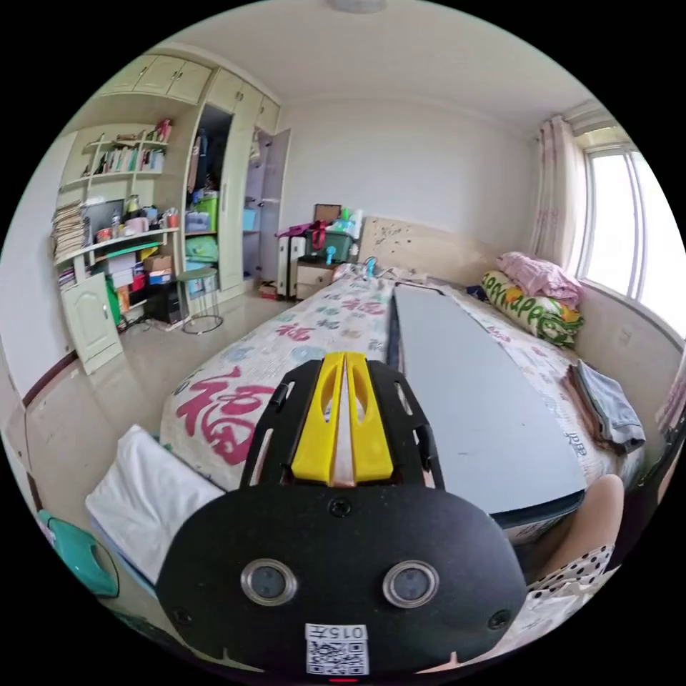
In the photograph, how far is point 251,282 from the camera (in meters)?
3.070

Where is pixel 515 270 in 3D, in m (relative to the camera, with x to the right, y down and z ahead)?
(1.705, -0.793, 1.465)

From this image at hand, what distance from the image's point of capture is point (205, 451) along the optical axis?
325 millimetres

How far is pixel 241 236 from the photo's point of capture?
2.476 m

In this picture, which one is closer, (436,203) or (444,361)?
(444,361)

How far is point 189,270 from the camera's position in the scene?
6.114 feet

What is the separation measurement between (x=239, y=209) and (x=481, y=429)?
11.117 feet

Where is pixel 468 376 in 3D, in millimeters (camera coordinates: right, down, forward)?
(388, 82, 556)

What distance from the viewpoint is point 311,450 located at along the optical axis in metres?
0.067

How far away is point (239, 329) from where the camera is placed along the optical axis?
1.956m

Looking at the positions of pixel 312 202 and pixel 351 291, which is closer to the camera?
pixel 351 291

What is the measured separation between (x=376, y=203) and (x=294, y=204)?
4.060 ft

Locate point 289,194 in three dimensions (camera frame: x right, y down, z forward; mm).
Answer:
(-842, -2392, 2458)

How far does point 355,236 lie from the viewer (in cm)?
242.6

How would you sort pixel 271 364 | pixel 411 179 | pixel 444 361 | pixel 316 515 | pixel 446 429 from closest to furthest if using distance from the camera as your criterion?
pixel 316 515
pixel 446 429
pixel 271 364
pixel 444 361
pixel 411 179

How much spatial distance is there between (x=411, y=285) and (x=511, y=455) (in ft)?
6.203

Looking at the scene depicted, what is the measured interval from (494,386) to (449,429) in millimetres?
281

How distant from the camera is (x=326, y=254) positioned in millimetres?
2393

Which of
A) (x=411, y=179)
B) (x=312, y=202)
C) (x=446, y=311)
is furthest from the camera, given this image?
(x=312, y=202)

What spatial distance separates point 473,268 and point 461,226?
593 millimetres

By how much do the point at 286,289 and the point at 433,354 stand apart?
241.4 centimetres

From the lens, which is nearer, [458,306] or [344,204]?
[458,306]

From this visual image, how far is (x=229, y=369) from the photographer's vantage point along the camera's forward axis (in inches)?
18.38
